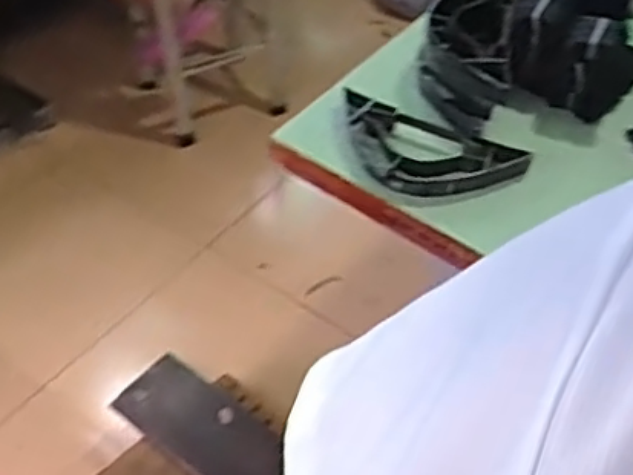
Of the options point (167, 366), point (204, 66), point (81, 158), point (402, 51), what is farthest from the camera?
point (204, 66)

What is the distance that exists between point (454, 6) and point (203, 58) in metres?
1.269

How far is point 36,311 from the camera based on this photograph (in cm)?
223.2

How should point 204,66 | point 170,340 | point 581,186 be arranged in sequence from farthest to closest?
1. point 204,66
2. point 170,340
3. point 581,186

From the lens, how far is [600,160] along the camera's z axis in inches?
46.39

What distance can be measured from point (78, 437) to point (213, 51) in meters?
1.155

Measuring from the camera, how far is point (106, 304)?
2.318m

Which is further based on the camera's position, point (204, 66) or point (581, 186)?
point (204, 66)

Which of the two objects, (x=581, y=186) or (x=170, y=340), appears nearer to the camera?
(x=581, y=186)

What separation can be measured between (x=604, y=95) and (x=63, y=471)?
4.283ft

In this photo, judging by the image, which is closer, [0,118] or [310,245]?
[310,245]

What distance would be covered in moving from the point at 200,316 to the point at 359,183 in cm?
91.4

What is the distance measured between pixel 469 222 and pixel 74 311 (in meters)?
1.418

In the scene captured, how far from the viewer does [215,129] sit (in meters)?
2.316

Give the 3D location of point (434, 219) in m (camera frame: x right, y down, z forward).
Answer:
(0.149, -0.022, 1.131)

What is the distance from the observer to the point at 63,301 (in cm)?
227.2

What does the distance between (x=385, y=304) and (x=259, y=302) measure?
0.279m

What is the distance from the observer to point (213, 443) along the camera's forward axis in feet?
5.316

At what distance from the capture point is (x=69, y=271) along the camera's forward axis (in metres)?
2.279

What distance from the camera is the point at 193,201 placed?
2.360 meters

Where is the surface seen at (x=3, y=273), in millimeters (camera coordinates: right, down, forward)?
(-765, 88, 2197)

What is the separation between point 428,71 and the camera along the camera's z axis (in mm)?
1173

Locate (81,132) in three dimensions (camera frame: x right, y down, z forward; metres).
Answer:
(-0.595, -0.266, 2.276)
